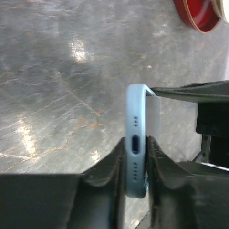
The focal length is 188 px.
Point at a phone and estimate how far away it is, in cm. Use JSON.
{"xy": [135, 143], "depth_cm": 11.1}
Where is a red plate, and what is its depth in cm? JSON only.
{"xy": [198, 17], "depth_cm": 39.2}
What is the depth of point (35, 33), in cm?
16.1
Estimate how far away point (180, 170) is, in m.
0.081
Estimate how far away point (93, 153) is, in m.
0.256
